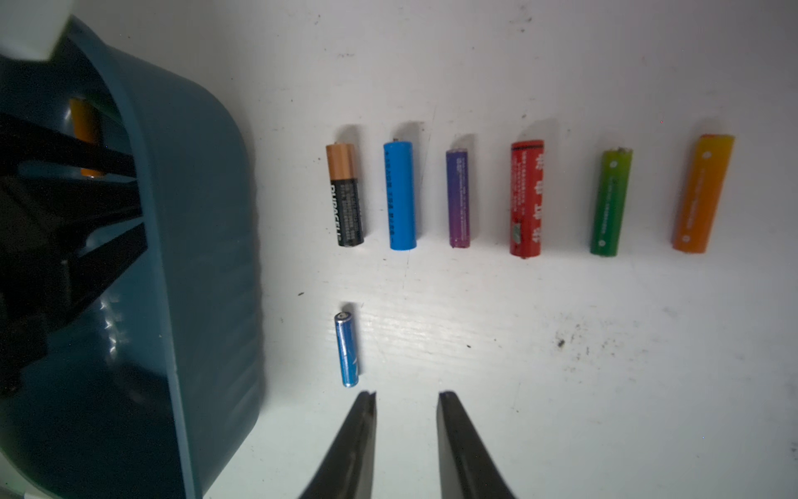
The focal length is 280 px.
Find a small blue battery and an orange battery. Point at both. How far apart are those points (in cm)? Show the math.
Small blue battery: at (346, 349), depth ≈ 16.6 cm
Orange battery: at (701, 194), depth ≈ 11.1 cm
Gap across the image ≈ 16.9 cm
Depth gap = 16.6 - 11.1 = 5.5 cm
Total distance = √(gap across the image² + depth gap²) = √(16.9² + 5.5²) = 17.8 cm
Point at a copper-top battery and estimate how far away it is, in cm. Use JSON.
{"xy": [344, 194], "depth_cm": 13.9}
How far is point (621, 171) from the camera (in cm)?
11.4
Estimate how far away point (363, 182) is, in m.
0.148
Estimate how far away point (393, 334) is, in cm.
16.5
